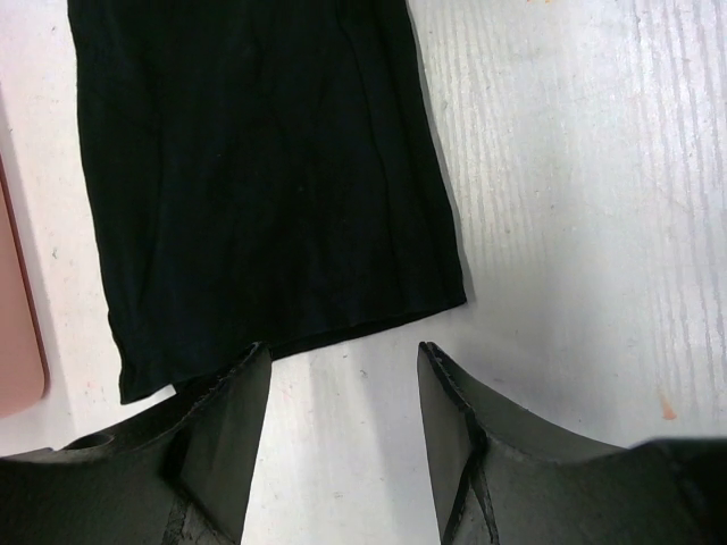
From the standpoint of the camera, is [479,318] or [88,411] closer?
[479,318]

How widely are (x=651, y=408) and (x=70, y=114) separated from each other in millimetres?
315

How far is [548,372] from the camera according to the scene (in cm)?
15.3

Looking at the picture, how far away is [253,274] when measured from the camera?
0.653 feet

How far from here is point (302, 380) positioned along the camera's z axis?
0.659 ft

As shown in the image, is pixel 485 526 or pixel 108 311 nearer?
pixel 485 526

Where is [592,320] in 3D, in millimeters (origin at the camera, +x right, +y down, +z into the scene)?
(73, 15, 145)

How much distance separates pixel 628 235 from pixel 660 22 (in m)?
0.062

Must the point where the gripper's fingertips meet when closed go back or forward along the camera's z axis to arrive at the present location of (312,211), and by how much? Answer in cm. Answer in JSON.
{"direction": "forward", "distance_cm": 3.4}

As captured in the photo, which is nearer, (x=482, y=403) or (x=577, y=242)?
(x=482, y=403)

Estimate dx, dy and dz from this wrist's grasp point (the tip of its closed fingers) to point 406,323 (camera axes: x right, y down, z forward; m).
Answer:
(0.022, -0.006, 0.026)

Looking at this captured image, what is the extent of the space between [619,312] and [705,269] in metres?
0.026

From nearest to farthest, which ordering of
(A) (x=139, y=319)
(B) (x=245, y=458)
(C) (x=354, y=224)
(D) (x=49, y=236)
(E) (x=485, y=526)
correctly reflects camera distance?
(E) (x=485, y=526) → (B) (x=245, y=458) → (C) (x=354, y=224) → (A) (x=139, y=319) → (D) (x=49, y=236)

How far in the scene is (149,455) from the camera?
6.3cm

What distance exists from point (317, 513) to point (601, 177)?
186 mm

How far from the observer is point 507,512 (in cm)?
6.1

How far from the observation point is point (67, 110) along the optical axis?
0.253m

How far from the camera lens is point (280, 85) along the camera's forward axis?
0.181m

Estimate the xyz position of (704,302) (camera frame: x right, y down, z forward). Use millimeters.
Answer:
(100, 8, 131)

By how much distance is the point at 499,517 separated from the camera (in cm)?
6.4

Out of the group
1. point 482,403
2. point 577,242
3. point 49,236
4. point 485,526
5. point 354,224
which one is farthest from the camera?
point 49,236

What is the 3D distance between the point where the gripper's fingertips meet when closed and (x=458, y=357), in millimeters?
46

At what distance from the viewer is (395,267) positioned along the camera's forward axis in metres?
0.170

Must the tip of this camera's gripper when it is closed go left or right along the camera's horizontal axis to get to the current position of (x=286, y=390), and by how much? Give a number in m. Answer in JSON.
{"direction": "left", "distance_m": 0.031}

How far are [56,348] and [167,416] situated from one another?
26.4 centimetres

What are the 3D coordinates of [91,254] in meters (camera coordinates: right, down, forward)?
(-0.165, -0.013, 0.259)

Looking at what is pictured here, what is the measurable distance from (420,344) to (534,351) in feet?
0.132
